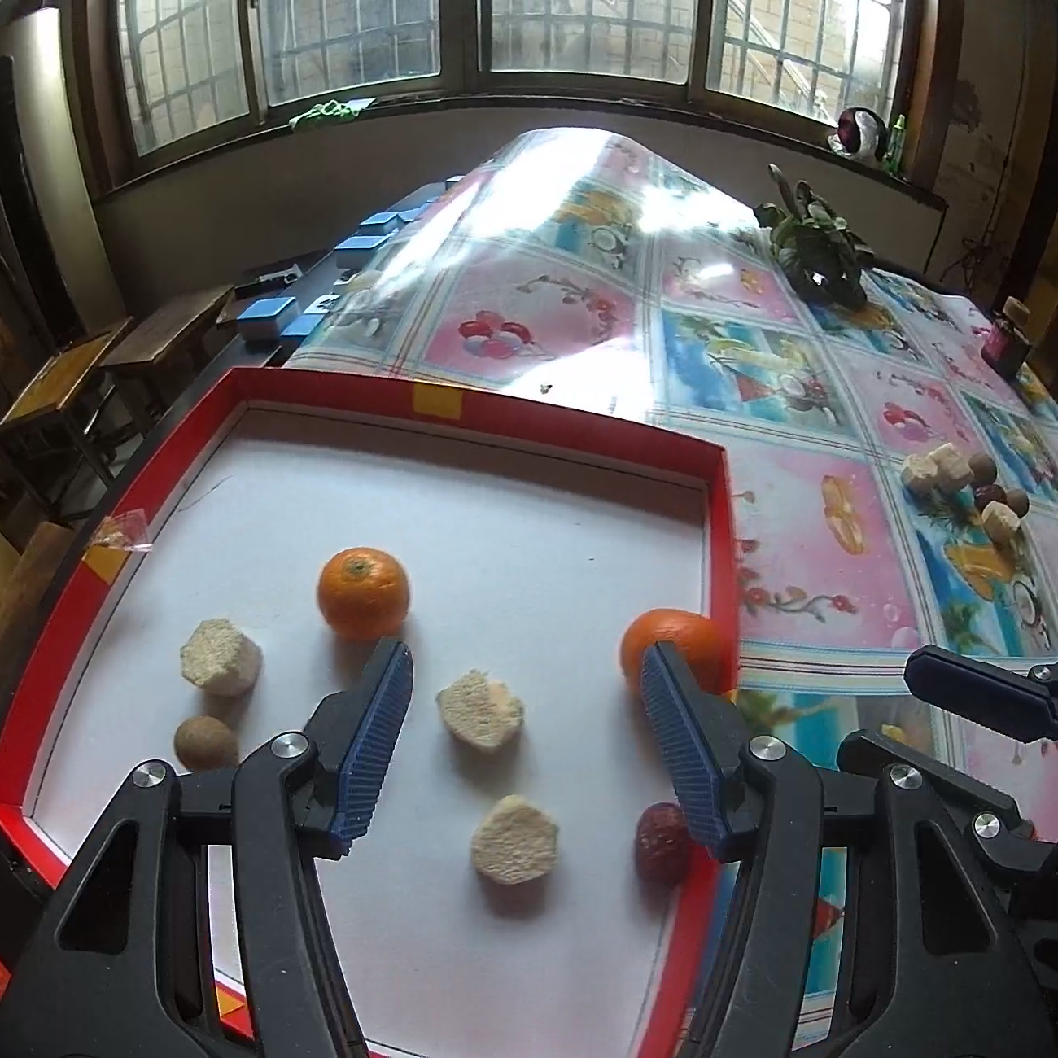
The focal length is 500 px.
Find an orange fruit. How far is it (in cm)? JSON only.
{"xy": [361, 592], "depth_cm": 15.5}
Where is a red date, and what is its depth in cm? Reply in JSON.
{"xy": [660, 832], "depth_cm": 12.6}
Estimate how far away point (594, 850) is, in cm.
13.5
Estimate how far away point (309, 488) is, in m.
0.218
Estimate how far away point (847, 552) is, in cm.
21.2
